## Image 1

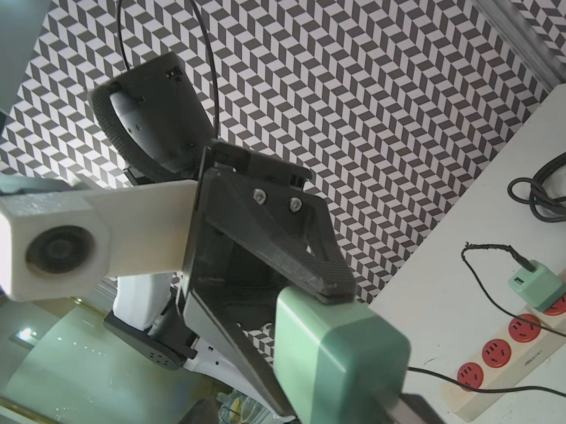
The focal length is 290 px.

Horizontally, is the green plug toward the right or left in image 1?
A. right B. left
A

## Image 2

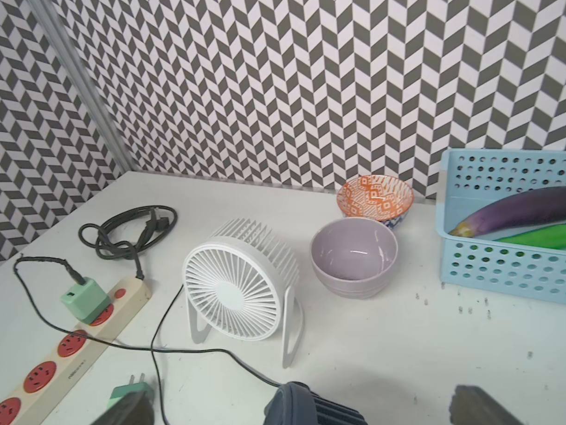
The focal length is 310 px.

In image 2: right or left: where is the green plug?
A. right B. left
B

